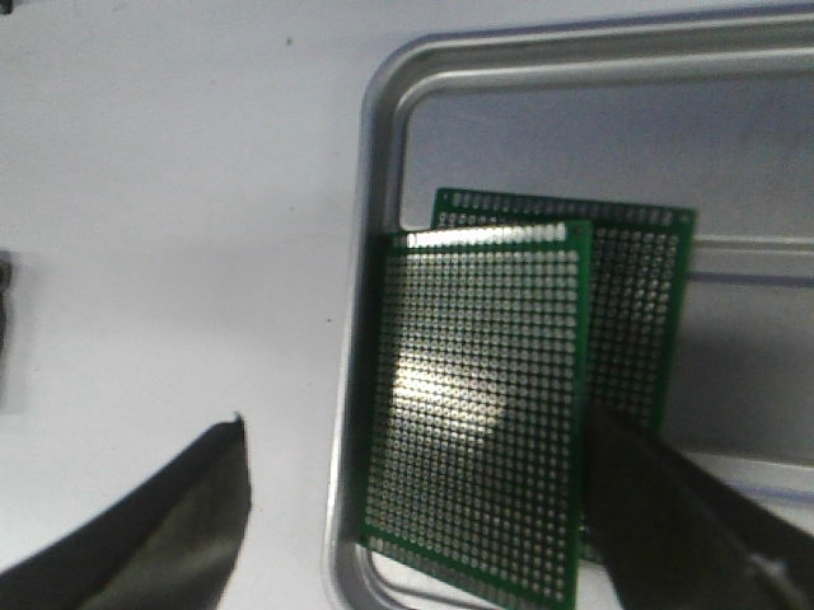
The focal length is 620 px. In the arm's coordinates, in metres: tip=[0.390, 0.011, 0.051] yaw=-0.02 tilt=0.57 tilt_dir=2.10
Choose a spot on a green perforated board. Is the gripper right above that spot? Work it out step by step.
Green perforated board: pixel (518, 318)
Where the gripper would land: (472, 436)
Offset right in the picture ~ 0.015 m
Offset up in the picture ~ 0.028 m
Picture right, in the arm's axes = (cos(yaw), sin(yaw)) = (cos(-0.02), sin(-0.02)) = (1.000, -0.020)
Picture up, in the arm's axes = (-sin(yaw), cos(yaw)) = (0.020, 1.000)
Move = offset right * picture right + offset up * picture up = 0.015 * (1.000, -0.020) + 0.028 * (0.020, 1.000) = (0.016, 0.028) m
Target = tip + move = (0.390, 0.011) + (0.016, 0.028) = (0.406, 0.039) m
Length of the move = sqrt(0.016**2 + 0.028**2) = 0.032 m
Lined up (within 0.02 m)? 0.032 >= 0.02, so no
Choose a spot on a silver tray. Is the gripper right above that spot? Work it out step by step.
Silver tray: pixel (682, 111)
Where the gripper would land: (472, 436)
Offset right in the picture ~ 0.053 m
Offset up in the picture ~ 0.075 m
Picture right, in the arm's axes = (cos(yaw), sin(yaw)) = (cos(-0.02), sin(-0.02)) = (1.000, -0.020)
Picture up, in the arm's axes = (-sin(yaw), cos(yaw)) = (0.020, 1.000)
Move = offset right * picture right + offset up * picture up = 0.053 * (1.000, -0.020) + 0.075 * (0.020, 1.000) = (0.054, 0.074) m
Target = tip + move = (0.390, 0.011) + (0.054, 0.074) = (0.444, 0.085) m
Length of the move = sqrt(0.054**2 + 0.074**2) = 0.092 m
Lined up (within 0.02 m)? 0.092 >= 0.02, so no
